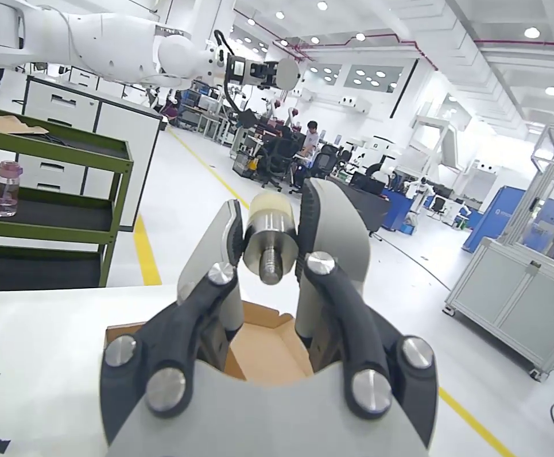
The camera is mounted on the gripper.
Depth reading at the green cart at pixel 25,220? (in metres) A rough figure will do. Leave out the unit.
1.0
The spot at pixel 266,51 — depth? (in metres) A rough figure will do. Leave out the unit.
5.9
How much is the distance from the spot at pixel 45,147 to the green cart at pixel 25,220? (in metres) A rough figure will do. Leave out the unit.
0.4
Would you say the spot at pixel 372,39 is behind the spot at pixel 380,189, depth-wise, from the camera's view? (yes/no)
yes
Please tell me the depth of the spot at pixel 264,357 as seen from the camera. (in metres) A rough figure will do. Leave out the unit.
0.6
